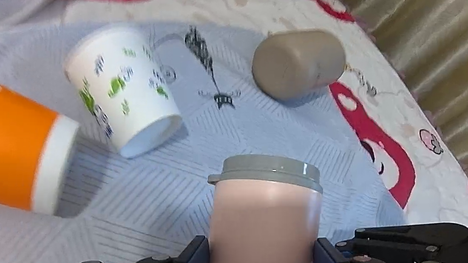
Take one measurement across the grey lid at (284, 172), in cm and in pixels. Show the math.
Actual span ≈ 4.4 cm
Edge pixels: (222, 168), (319, 175)
Span in the image = sqrt((319 - 222)^2 + (175 - 168)^2) = 97 px
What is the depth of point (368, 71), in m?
0.613
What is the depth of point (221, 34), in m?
0.355
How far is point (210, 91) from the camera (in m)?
0.307
